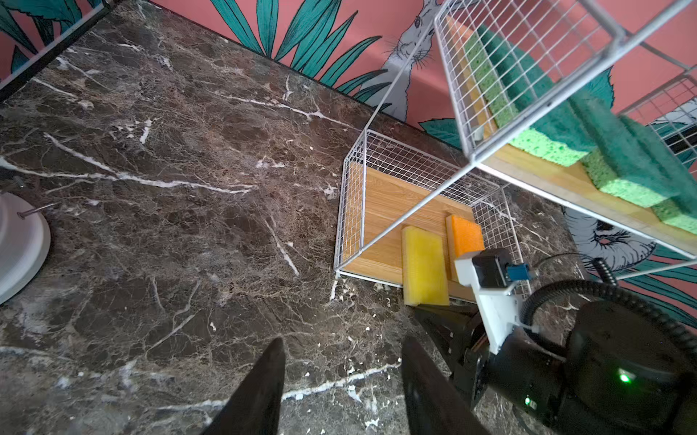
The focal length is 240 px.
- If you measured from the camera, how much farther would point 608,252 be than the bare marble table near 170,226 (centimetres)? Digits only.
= 36.2
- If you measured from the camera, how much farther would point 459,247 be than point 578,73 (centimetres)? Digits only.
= 31.9
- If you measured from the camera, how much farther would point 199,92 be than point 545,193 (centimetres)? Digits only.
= 20.8
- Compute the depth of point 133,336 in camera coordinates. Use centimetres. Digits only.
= 23.9
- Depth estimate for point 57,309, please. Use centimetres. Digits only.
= 22.6
